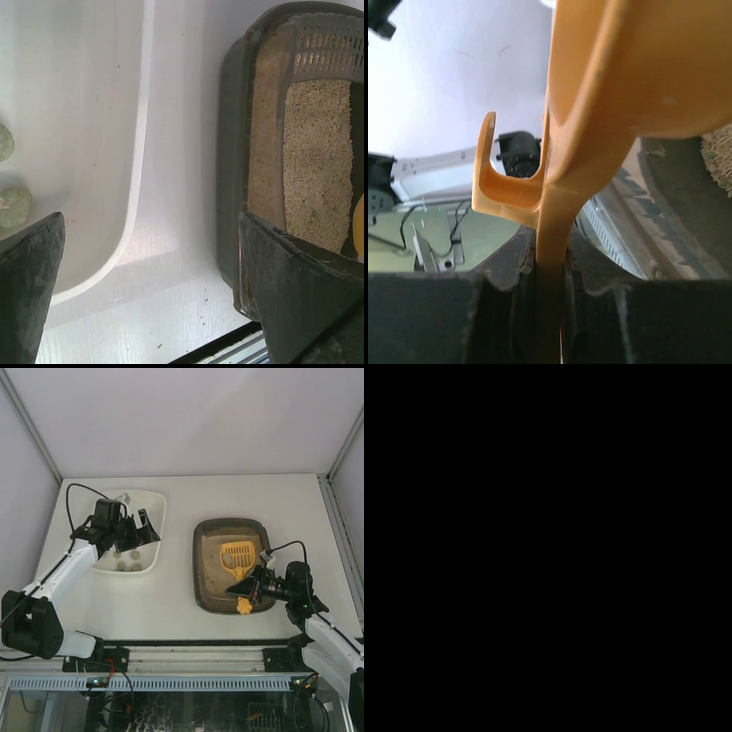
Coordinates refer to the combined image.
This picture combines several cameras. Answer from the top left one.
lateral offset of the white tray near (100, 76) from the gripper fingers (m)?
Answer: 0.045 m to the left
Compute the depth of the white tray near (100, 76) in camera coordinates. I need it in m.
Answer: approx. 0.258 m
